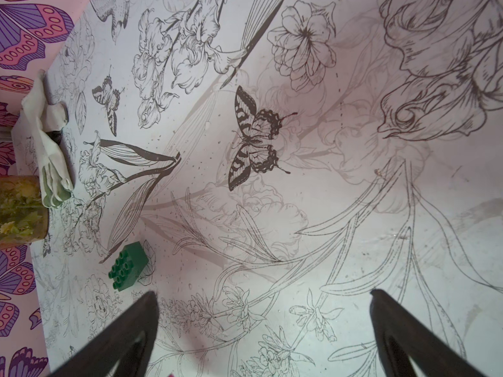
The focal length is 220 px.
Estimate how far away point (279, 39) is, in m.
0.179
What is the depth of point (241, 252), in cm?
21.4
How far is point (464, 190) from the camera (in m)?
0.126
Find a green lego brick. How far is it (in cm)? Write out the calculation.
Location: (132, 260)
Edges: (114, 288), (141, 245)
Size in pixels = √((141 − 114)² + (288 − 245)²) = 51 px
True size ≈ 6.6 cm
Distance from the camera = focal length × true size / size in pixels = 220 × 6.6 / 51 = 28.5 cm
